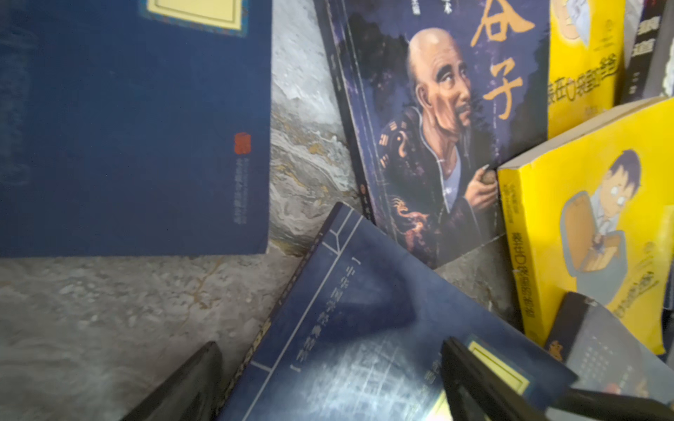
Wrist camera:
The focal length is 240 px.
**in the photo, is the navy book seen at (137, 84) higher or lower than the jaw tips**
Higher.

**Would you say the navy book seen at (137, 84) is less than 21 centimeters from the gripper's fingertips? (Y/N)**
Y.

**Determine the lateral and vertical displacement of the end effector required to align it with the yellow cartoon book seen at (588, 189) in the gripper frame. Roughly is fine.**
Right: 17 centimeters / up: 3 centimeters.

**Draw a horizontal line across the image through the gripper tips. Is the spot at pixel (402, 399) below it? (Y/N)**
Y.

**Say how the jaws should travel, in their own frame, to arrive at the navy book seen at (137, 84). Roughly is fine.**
Left: 7 centimeters / up: 9 centimeters / forward: 3 centimeters.

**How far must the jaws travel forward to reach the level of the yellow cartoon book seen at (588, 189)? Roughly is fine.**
Roughly 8 centimeters.

